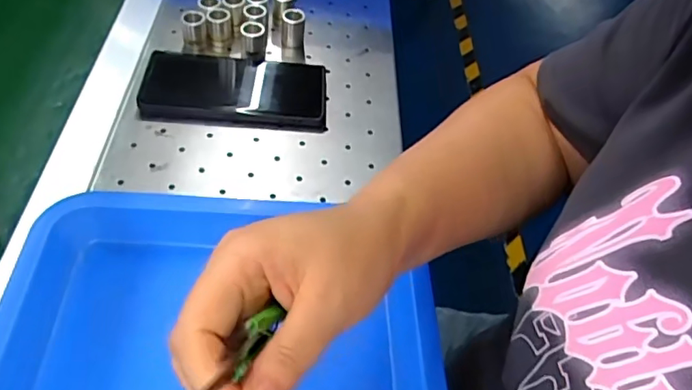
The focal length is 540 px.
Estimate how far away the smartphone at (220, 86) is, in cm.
49.0
